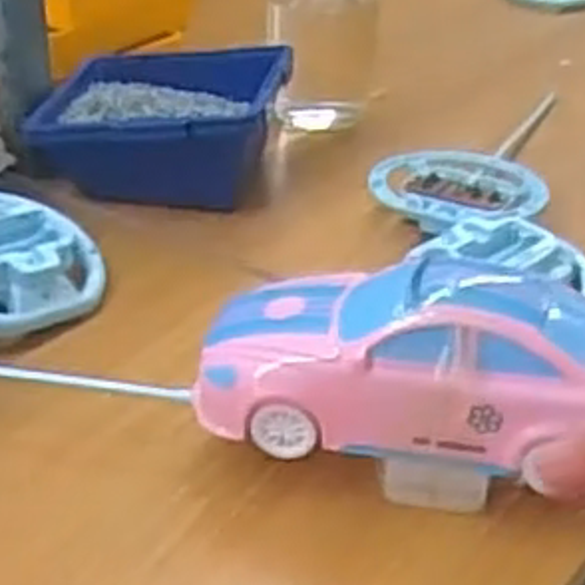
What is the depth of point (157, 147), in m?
0.78
